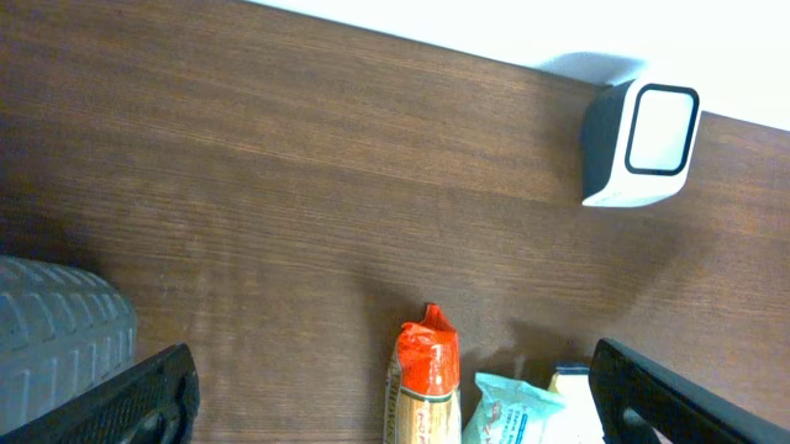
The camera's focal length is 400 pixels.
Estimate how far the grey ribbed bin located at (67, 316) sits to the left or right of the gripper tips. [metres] 0.191 metres left.
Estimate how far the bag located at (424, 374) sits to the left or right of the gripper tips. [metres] 0.023 metres right.
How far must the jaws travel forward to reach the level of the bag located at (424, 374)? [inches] 6.8 inches.
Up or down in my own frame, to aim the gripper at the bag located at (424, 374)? Down.
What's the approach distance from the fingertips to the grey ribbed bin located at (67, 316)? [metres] 0.112 metres.
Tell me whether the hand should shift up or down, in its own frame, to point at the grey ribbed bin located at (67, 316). Down.
